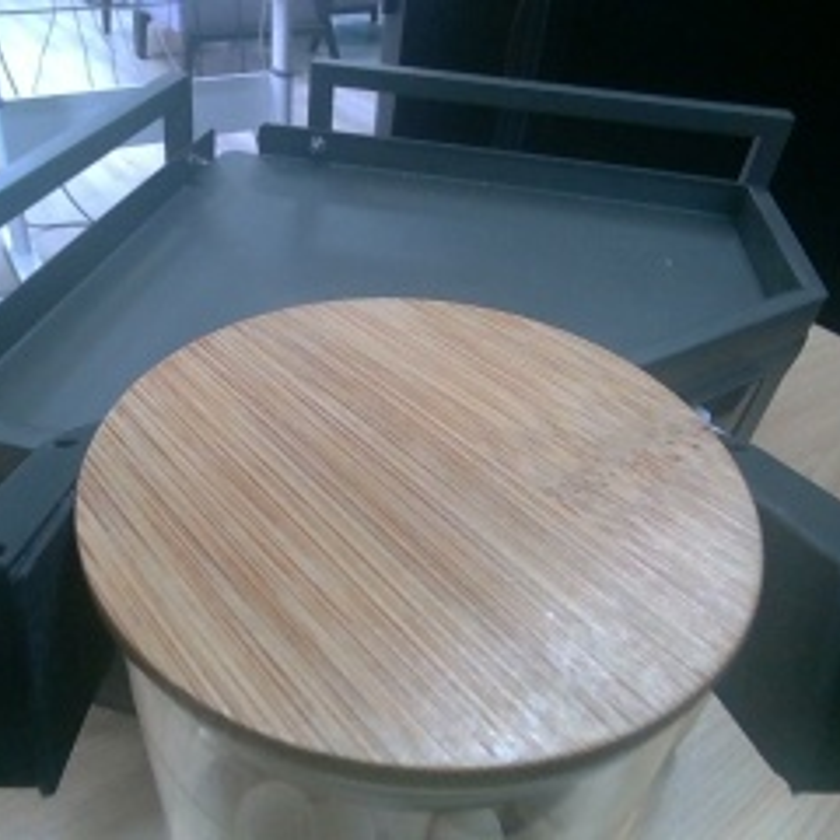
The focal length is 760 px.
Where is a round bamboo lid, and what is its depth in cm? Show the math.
Location: (421, 551)
Edge pixels: (80, 511), (760, 563)
Size in the image = sqrt((760 - 80)^2 + (563 - 511)^2) = 682 px
Physical size ≈ 6.0 cm
Depth = focal length * physical size / size in the image = 760 * 6.0 / 682 = 6.7 cm
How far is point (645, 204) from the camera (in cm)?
37.1
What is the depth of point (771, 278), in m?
0.298
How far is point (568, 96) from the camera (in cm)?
35.3
